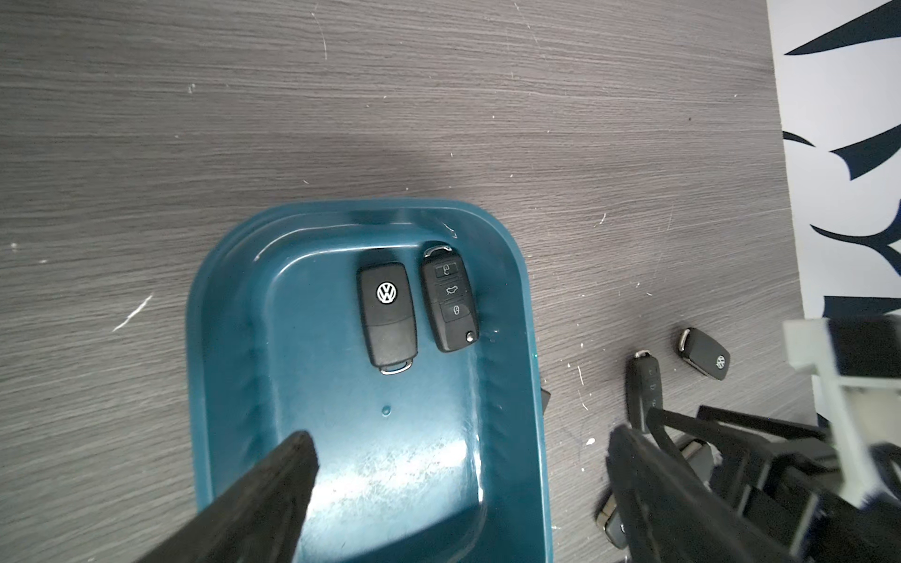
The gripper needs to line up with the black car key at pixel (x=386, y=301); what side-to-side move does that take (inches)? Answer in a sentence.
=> The left/right gap between the gripper fingers and the black car key at pixel (x=386, y=301) measures 1.7 inches left.
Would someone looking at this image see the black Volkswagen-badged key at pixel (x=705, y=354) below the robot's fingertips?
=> No.
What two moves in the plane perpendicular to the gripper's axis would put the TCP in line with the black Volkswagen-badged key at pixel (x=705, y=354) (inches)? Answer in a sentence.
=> The alignment correction needed for the black Volkswagen-badged key at pixel (x=705, y=354) in the gripper frame is 10.2 inches right and 5.2 inches down.
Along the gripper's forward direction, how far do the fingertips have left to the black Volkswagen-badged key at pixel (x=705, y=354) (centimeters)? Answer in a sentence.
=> The axial distance from the jaws to the black Volkswagen-badged key at pixel (x=705, y=354) is 19.3 centimeters.
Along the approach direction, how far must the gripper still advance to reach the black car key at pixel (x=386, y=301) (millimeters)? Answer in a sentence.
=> Along the tool axis, the black car key at pixel (x=386, y=301) sits beyond the tool tip by 106 millimeters.
